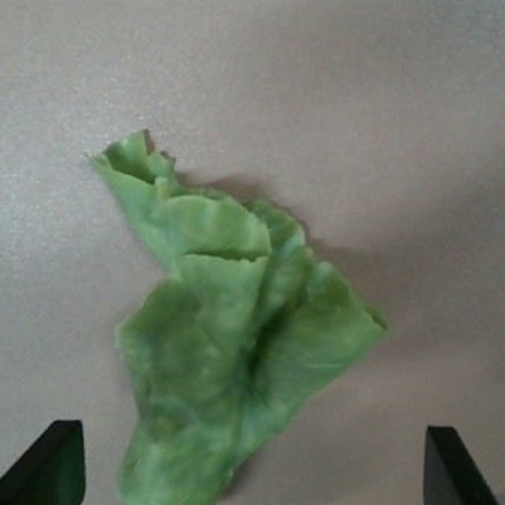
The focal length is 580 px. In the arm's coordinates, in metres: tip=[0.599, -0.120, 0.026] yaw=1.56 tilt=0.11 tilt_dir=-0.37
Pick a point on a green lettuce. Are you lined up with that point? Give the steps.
Green lettuce: pixel (251, 324)
Going straight down, the gripper lands at: (258, 434)
Gap right in the image: about -0.001 m
Gap up in the image: about 0.033 m
Image right, in the arm's axes = (cos(yaw), sin(yaw)) = (cos(1.56), sin(1.56)) = (0.011, 1.000)
Image up, in the arm's axes = (-sin(yaw), cos(yaw)) = (-1.000, 0.011)
Move = gap right * image right + gap up * image up = -0.001 * (0.011, 1.000) + 0.033 * (-1.000, 0.011) = (-0.033, -0.001) m
Goal = tip + move = (0.599, -0.120) + (-0.033, -0.001) = (0.566, -0.121) m
Length of the move = sqrt((-0.033)^2 + (-0.001)^2) = 0.033 m
Lined up (within 0.02 m)? 0.033 >= 0.02, so no
